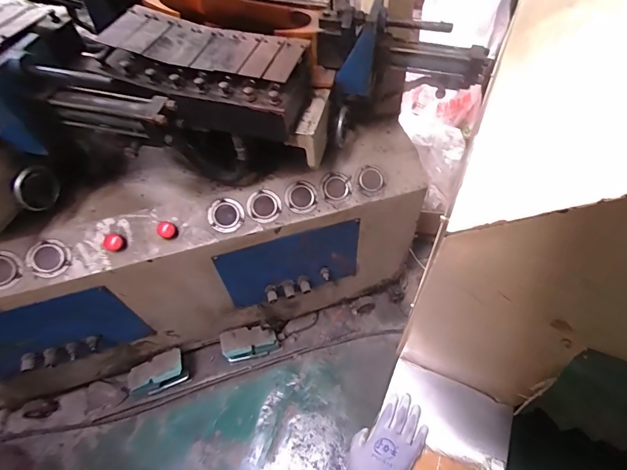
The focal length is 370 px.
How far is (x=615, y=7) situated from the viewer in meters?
0.448

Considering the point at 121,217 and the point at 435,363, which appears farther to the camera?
the point at 121,217

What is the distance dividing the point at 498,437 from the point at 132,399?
4.187 feet

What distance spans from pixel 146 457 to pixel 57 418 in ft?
1.207

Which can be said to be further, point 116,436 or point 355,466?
point 116,436

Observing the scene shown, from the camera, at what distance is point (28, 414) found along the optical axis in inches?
56.79

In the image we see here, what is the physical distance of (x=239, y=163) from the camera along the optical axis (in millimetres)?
933

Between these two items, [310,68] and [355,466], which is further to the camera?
[310,68]

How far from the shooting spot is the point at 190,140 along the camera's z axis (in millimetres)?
944

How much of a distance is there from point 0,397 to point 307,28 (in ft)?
5.230

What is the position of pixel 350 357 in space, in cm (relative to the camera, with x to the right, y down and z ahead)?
(16.3, 50.9, 151.1)

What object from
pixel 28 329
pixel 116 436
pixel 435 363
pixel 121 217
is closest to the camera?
pixel 435 363

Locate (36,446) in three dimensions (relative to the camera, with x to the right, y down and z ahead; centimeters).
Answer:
(-96.5, 74.6, 141.6)

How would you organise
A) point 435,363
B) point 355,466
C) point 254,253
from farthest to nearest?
point 254,253 → point 435,363 → point 355,466

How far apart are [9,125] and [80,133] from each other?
113 millimetres

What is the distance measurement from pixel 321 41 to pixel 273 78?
224mm

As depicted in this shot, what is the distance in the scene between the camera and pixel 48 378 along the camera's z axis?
1430 mm

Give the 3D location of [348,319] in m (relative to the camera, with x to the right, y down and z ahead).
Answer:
(0.160, 0.364, 1.564)

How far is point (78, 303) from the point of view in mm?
1204

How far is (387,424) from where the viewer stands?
0.630 m

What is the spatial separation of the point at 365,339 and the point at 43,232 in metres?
1.137

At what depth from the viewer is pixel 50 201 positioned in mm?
920

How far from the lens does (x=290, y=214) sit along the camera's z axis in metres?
1.007
